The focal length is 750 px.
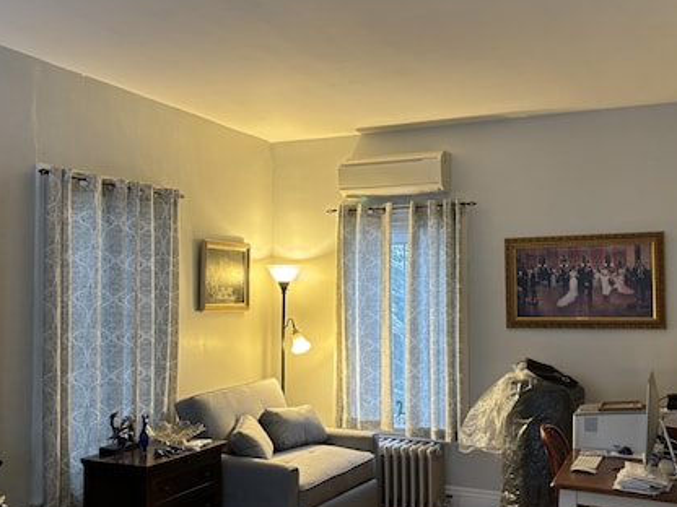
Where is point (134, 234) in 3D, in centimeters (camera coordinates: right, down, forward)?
(-115, -10, 420)

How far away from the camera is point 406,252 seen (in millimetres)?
5331

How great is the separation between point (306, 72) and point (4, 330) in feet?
6.53

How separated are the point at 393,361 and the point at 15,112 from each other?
294 centimetres

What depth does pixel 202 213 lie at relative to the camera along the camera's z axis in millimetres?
4991

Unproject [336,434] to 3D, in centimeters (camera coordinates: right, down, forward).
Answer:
(-2, 122, 500)

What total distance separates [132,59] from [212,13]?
0.79m

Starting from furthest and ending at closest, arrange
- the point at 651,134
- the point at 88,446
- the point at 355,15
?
the point at 651,134, the point at 88,446, the point at 355,15

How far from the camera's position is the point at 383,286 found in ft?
17.5

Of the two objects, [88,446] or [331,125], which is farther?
[331,125]

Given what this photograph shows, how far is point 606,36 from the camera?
11.3 ft

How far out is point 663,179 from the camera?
466cm

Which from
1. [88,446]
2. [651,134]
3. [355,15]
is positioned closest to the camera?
[355,15]

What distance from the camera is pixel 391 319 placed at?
5306 mm

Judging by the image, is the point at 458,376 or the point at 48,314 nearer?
the point at 48,314

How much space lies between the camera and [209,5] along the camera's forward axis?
3.05 metres

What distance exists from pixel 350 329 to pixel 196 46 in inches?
99.8

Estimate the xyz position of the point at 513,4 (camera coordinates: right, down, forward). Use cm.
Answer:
(71, -101, 304)

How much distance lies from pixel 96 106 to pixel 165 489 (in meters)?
2.09

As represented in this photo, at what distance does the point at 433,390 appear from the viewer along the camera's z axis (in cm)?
510

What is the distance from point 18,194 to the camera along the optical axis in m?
3.64

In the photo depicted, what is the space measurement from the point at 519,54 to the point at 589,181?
1480 mm

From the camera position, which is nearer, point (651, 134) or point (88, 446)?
point (88, 446)
